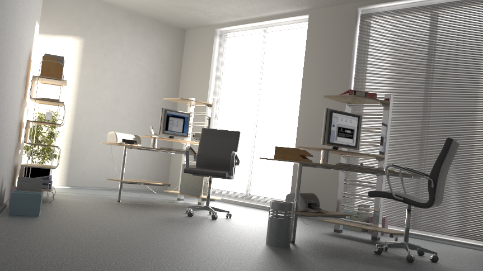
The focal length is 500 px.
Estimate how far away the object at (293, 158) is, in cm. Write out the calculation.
Edge pixels: (274, 158), (311, 160)
Physical size ≈ 35.2 cm
Size in pixels = √((311 − 274)² + (160 − 158)²) = 37 px
Depth = focal length × physical size / size in pixels = 500 × 35.2 / 37 = 475.7 cm
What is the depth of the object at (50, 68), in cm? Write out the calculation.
Edge pixels: (54, 55), (50, 77)
Physical size ≈ 26.7 cm
Size in pixels = √((54 − 50)² + (77 − 55)²) = 22 px
Depth = focal length × physical size / size in pixels = 500 × 26.7 / 22 = 606.8 cm
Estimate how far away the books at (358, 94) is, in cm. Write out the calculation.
Edge pixels: (340, 94), (376, 98)
Physical size ≈ 39.5 cm
Size in pixels = √((376 − 340)² + (98 − 94)²) = 36 px
Depth = focal length × physical size / size in pixels = 500 × 39.5 / 36 = 548.6 cm
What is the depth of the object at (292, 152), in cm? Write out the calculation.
Edge pixels: (274, 157), (313, 156)
Physical size ≈ 35.8 cm
Size in pixels = √((313 − 274)² + (157 − 156)²) = 39 px
Depth = focal length × physical size / size in pixels = 500 × 35.8 / 39 = 459.0 cm
